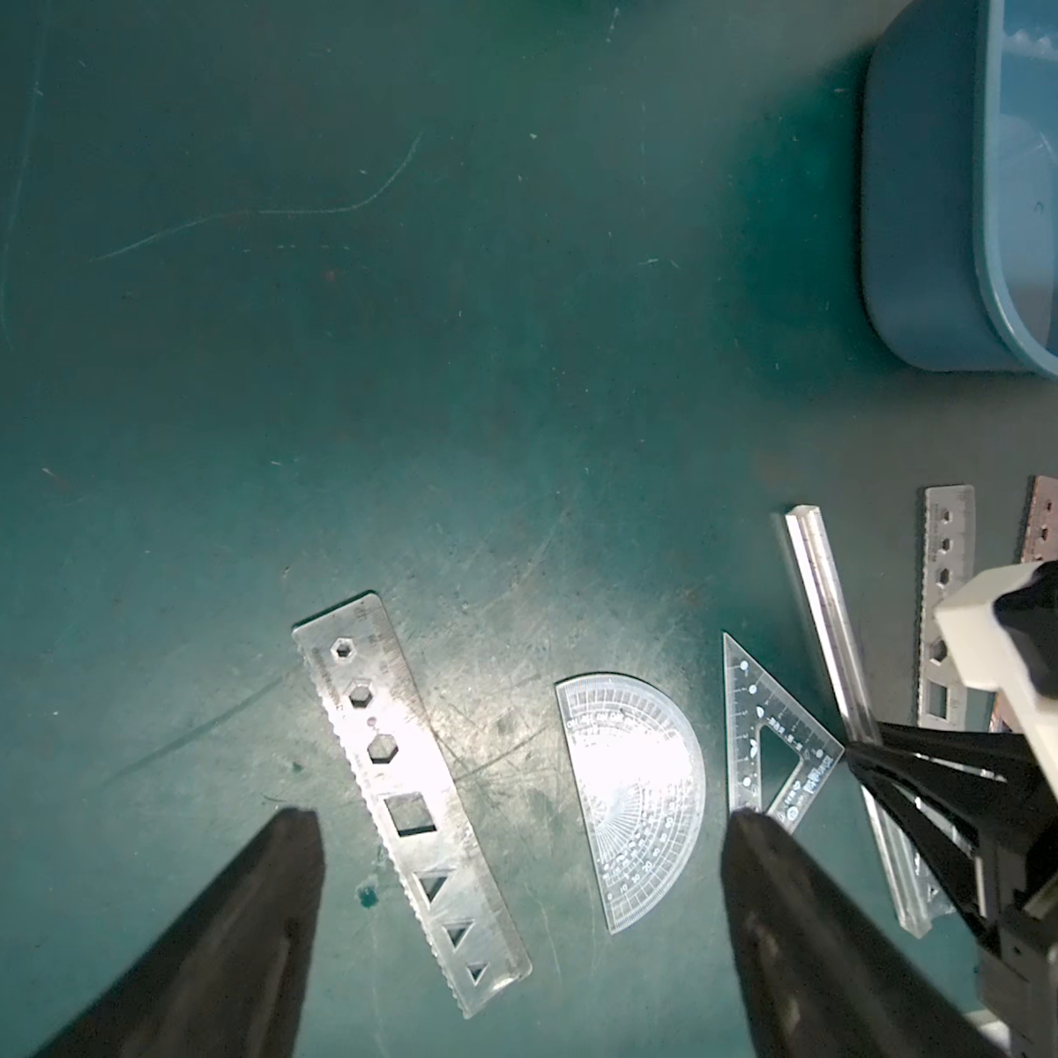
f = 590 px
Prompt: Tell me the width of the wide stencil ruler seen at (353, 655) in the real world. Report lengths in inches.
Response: Edge to edge, the wide stencil ruler seen at (353, 655) spans 1.2 inches.

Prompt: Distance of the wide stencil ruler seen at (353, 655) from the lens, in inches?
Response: Seen from the camera, the wide stencil ruler seen at (353, 655) lies at a depth of 8.2 inches.

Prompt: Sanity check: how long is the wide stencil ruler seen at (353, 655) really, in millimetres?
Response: The maximum extent of the wide stencil ruler seen at (353, 655) is roughly 160 millimetres.

